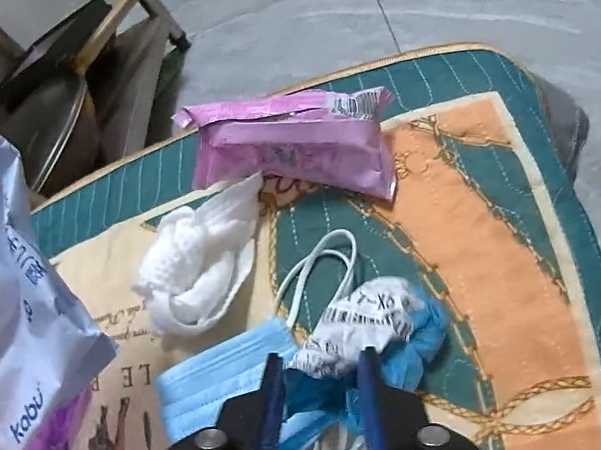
- Judging by the photo, is the white barcode label more to the left or more to the right than the blue face mask?
- right
- To place the white barcode label at the white tissue wad, which direction across the image would it travel, left or right?
- left
- Getting the pink packet to the white tissue wad means moving it which way on screen, right or left?
- left
- Image-space vertical direction needed to move the pink packet onto the blue face mask: up or down?
- down
- To get the white barcode label onto the pink packet, is the required image direction down or up?
- up
